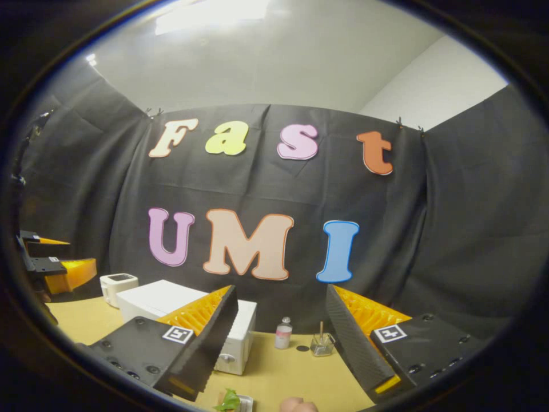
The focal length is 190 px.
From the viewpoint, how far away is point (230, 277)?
2.281 ft

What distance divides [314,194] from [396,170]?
0.452 meters

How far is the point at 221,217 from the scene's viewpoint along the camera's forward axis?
29.20 inches

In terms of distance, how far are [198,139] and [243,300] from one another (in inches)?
35.66

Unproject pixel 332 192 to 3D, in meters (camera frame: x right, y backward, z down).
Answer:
(0.247, -0.747, -0.066)

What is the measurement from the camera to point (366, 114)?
1647mm

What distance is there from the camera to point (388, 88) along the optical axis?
118.2cm

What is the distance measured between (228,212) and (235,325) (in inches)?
19.67

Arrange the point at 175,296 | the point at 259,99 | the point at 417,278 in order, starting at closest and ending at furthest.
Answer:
the point at 175,296 < the point at 417,278 < the point at 259,99

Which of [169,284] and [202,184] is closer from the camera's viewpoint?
[169,284]

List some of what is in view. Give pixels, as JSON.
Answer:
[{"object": "food", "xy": [229, 400]}]

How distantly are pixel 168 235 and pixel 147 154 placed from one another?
1.871 feet

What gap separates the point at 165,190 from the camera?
786 mm

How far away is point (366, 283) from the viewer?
0.675m

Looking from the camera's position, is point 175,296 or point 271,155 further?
point 271,155

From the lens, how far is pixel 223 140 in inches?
32.90

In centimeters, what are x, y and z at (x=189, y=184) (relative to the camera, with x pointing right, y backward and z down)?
(-40.2, -78.6, -11.5)

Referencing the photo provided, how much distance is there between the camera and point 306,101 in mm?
1846
